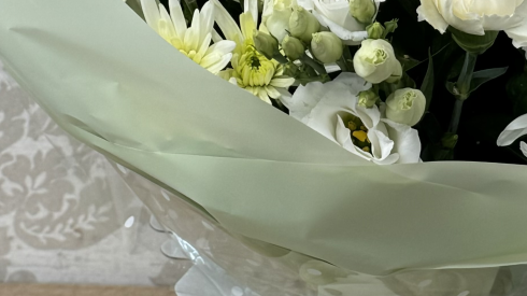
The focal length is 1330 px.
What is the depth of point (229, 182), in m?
0.506
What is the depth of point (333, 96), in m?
0.527
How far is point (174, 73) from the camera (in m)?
0.486
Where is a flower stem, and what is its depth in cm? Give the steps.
Position in the image: (460, 94)
Opposite edges: (450, 145), (470, 52)
Apparent size = sqrt((470 - 450)^2 + (145 - 52)^2) = 95 px
Physical size ≈ 3.7 cm
Depth = focal length * physical size / apparent size = 1330 * 3.7 / 95 = 51.8 cm
